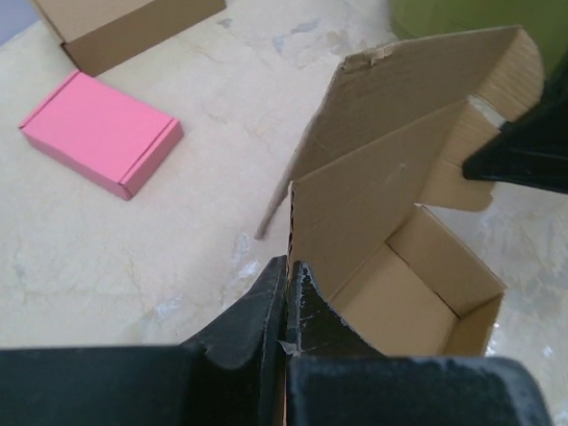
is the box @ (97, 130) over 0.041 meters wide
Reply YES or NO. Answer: YES.
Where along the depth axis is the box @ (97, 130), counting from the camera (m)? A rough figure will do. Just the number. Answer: 0.37
